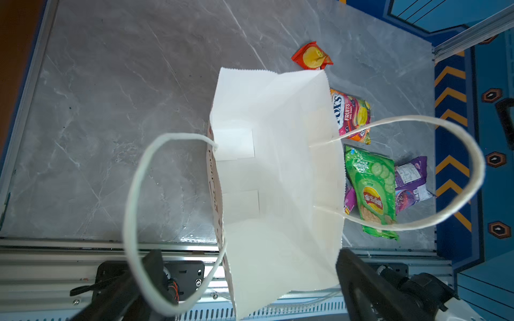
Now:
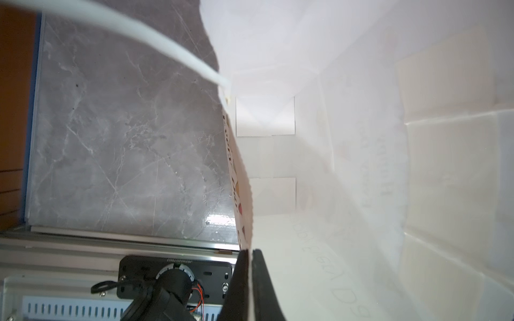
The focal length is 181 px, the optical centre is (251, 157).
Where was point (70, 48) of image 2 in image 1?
[66, 77]
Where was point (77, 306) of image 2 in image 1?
[45, 319]
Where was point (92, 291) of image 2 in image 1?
[71, 294]
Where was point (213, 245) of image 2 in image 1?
[187, 247]
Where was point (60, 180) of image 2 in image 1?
[41, 192]
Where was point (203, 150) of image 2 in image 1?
[182, 164]
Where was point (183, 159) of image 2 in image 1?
[164, 172]
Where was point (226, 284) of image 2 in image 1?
[199, 280]
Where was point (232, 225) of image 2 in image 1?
[205, 228]
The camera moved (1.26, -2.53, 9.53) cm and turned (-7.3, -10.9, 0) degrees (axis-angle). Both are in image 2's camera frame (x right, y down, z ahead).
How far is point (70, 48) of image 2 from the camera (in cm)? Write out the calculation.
In image 1: (66, 77)
Lens distortion: small, but non-square pixels can throw off triangulation
Depth by eye ≈ 30.8 cm
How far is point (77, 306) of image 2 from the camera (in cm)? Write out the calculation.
In image 1: (45, 319)
Lens distortion: small, but non-square pixels can throw off triangulation
Depth by eye ≈ 32.3 cm
